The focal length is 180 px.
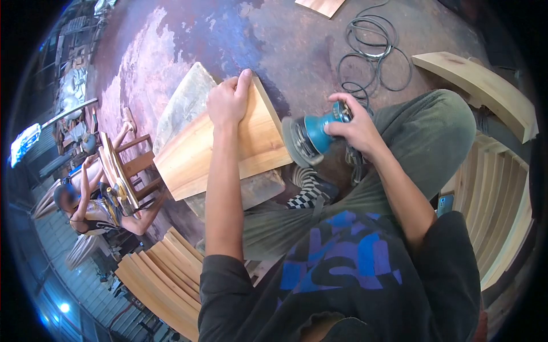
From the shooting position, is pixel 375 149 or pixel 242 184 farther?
pixel 242 184

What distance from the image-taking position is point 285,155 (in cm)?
35.2

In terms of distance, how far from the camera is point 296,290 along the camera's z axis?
20.8 cm

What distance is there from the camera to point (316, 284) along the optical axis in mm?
204

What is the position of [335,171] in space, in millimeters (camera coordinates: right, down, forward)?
(270, -34, 763)

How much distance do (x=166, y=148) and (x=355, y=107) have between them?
56.6 cm

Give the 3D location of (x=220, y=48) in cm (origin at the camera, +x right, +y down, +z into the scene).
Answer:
(-26.9, -64.1, 64.7)

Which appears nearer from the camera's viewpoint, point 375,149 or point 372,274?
point 372,274

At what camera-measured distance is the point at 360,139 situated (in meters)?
0.27

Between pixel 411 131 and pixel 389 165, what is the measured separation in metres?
0.09

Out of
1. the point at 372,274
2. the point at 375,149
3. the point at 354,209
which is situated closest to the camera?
the point at 372,274

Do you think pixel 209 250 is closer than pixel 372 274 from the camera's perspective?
No

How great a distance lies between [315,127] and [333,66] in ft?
1.34

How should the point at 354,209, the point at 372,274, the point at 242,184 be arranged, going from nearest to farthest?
the point at 372,274 → the point at 354,209 → the point at 242,184

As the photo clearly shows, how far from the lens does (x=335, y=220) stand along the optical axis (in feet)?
1.26

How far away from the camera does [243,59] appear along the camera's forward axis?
64.8cm

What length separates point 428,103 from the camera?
0.20 m

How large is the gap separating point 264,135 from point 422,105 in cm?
33.0

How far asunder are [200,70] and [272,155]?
0.30 metres

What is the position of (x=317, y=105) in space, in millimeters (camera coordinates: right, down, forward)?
(162, -291, 631)

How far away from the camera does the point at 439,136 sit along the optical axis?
0.19m

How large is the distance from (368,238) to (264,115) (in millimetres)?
292

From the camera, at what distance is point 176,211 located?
1565 millimetres
